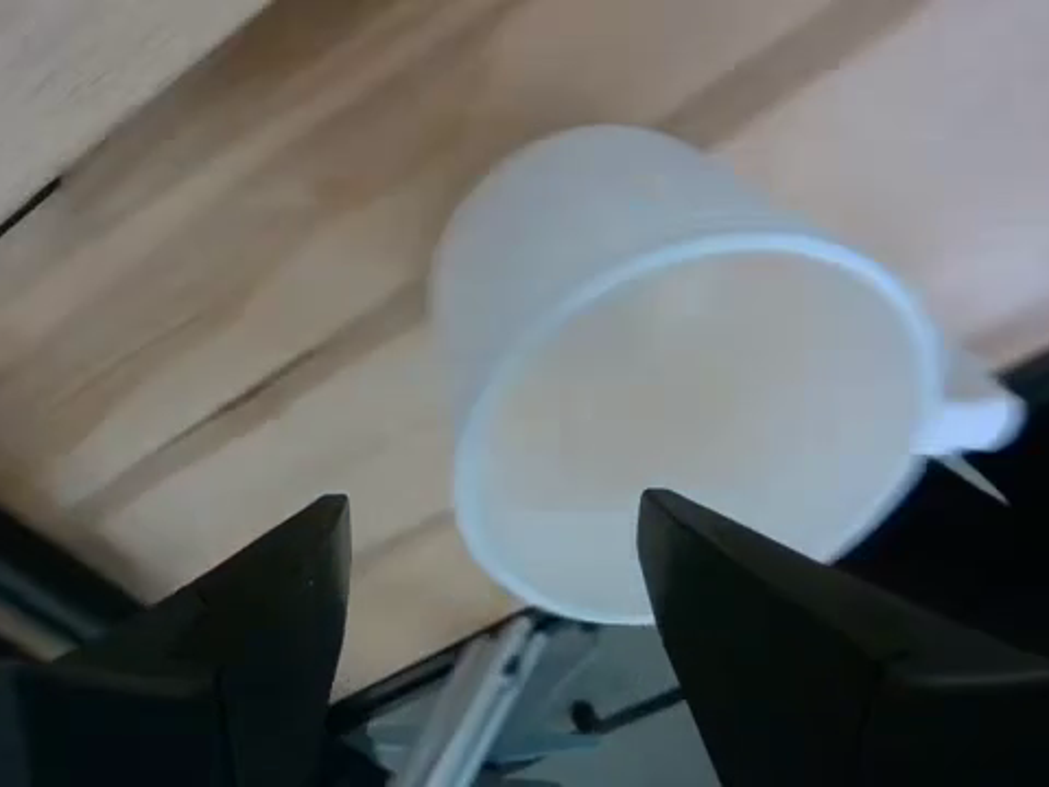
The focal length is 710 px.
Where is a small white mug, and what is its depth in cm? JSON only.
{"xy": [785, 337], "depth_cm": 15.5}
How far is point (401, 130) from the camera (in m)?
0.17
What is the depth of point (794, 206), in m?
0.20
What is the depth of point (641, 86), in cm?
17.6
